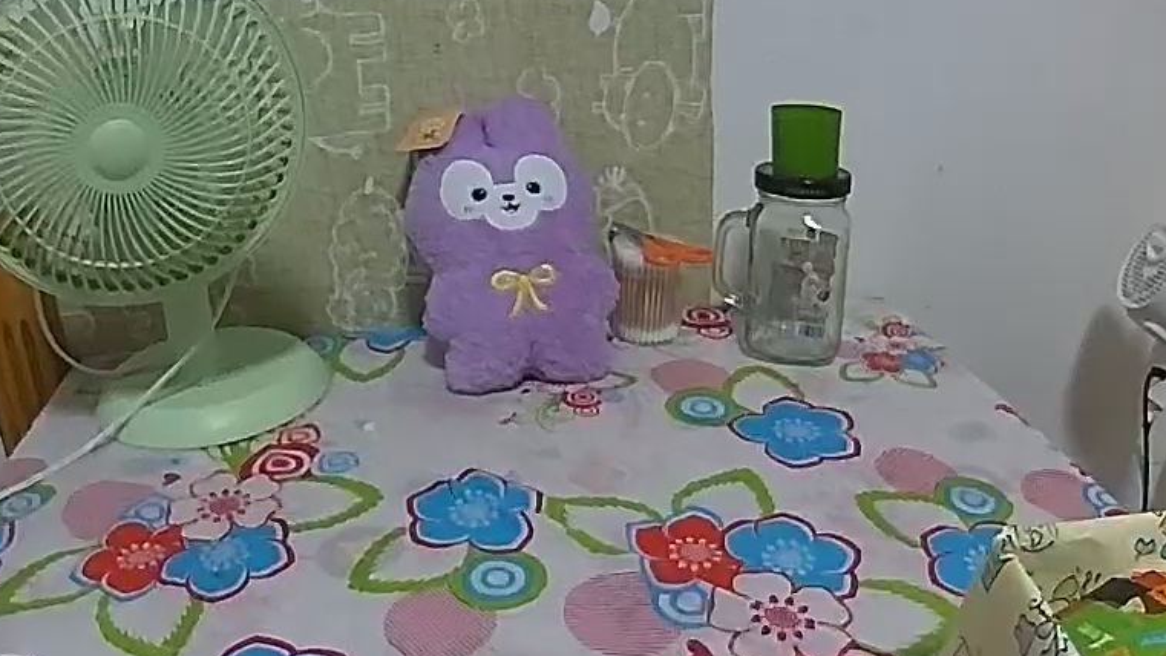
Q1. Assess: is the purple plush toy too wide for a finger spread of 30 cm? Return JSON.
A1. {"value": false}

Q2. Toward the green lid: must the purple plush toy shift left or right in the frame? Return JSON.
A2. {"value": "right"}

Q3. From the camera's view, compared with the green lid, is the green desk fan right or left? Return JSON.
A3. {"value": "left"}

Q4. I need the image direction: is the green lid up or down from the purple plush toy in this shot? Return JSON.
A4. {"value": "up"}

